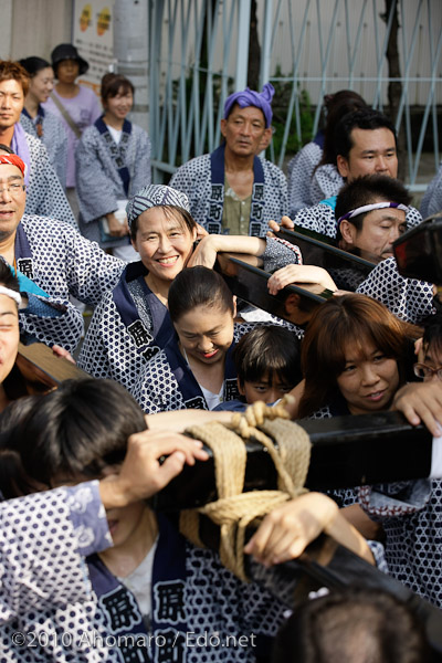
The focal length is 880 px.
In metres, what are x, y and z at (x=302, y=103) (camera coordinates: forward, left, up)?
(8.48, -0.78, 2.20)

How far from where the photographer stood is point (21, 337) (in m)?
2.52

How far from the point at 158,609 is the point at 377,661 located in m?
0.65

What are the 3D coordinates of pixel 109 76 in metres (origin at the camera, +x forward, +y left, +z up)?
(6.28, 0.79, 1.82)

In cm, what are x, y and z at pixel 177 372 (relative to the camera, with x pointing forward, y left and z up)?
(275, 14, -13)

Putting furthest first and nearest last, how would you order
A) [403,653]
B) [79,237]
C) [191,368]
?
[79,237] → [191,368] → [403,653]

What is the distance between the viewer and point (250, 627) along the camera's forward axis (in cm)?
163

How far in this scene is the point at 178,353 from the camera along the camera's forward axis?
2.79m

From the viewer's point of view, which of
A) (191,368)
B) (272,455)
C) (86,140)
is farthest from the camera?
(86,140)

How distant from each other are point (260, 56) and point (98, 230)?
189cm

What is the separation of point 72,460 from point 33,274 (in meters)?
2.10

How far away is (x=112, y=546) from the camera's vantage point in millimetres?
1528

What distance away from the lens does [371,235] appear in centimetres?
319

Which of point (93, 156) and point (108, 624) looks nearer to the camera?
point (108, 624)

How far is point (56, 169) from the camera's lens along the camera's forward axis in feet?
20.3

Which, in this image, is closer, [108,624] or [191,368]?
[108,624]

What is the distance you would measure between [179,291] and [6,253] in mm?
1027

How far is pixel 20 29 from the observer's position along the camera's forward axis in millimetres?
7457

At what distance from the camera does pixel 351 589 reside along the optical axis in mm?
1134

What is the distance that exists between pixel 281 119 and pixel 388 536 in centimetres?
653

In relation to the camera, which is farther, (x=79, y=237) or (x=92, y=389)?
(x=79, y=237)

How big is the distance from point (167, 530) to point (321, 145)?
167 inches

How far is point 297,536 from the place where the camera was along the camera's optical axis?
1.30 meters
